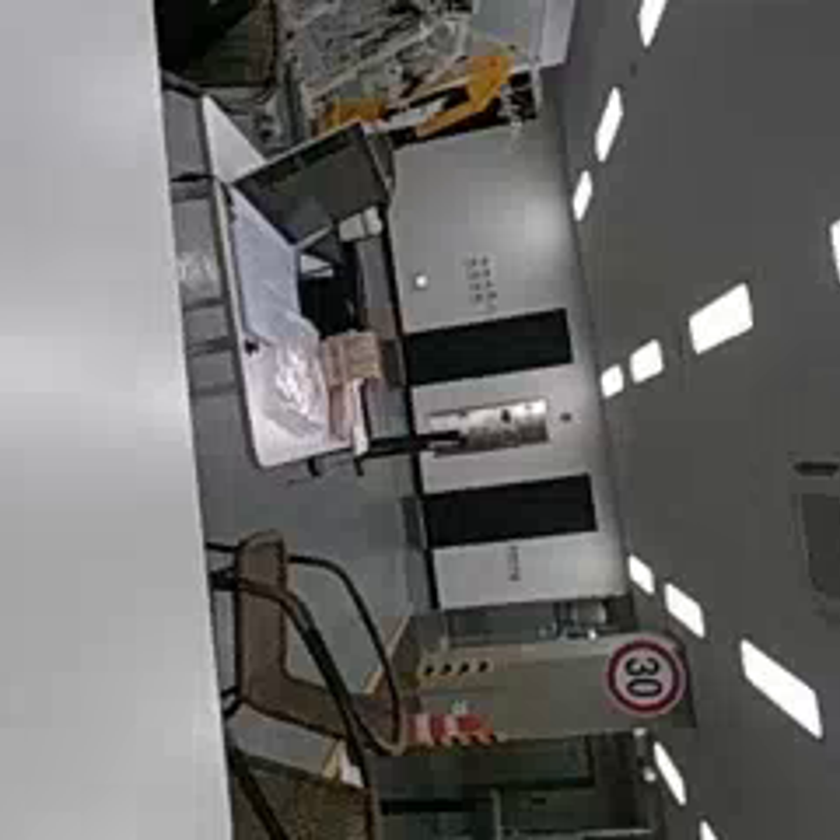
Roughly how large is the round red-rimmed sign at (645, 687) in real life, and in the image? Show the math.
Real span: about 45.1 cm
Opposite edges: (645, 638), (645, 715)
Span in pixels = 715 - 638 = 77 px
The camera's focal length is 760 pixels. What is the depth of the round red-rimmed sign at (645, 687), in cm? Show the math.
Distance from the camera = focal length * real span / span in pixels = 760 * 45.1 / 77 = 445.1 cm
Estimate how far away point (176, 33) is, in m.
1.380
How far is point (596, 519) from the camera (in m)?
9.549
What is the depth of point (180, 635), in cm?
56.4
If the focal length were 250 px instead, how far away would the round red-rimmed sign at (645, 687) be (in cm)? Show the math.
Distance from the camera = focal length * real span / span in pixels = 250 * 45.1 / 77 = 146.4 cm
